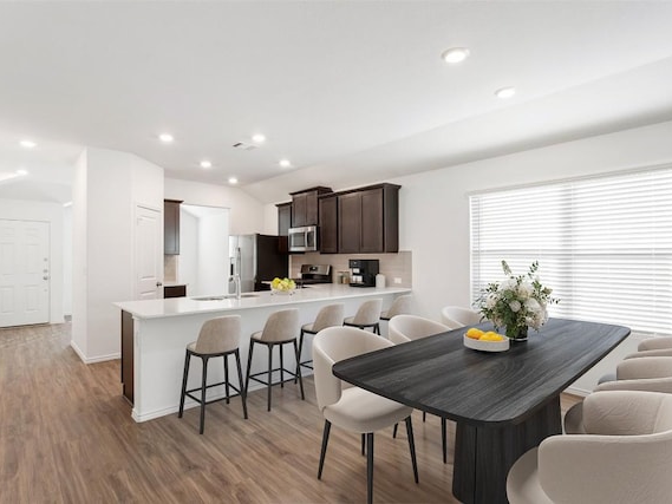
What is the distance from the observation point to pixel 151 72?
2.71m

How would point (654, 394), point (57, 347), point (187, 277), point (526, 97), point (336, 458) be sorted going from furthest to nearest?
point (187, 277), point (57, 347), point (526, 97), point (336, 458), point (654, 394)

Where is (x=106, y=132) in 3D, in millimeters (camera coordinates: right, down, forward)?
(-2516, -1309, 4078)

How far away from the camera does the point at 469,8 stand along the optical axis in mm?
1997

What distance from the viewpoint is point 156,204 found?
550 centimetres

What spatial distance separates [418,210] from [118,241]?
4.08m

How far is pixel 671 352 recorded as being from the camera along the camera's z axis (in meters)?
2.24

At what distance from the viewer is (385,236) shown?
5333mm

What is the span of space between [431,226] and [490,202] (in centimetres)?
84

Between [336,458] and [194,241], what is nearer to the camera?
[336,458]

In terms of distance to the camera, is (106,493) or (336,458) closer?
(106,493)

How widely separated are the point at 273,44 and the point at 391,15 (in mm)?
760

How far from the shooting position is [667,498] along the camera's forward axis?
3.81 ft

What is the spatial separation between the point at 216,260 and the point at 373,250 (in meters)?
4.24

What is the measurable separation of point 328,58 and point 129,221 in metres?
3.79

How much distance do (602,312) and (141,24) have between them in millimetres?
4539

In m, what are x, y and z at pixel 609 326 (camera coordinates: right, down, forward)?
(2.12, 0.58, 2.88)

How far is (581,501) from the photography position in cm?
120

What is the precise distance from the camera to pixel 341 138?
4.30 m

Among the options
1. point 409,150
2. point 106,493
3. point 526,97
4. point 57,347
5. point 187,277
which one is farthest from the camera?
point 187,277

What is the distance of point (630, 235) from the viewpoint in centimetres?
353

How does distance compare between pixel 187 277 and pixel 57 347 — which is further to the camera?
pixel 187 277

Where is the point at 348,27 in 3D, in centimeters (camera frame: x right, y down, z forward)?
(8, -131, 218)
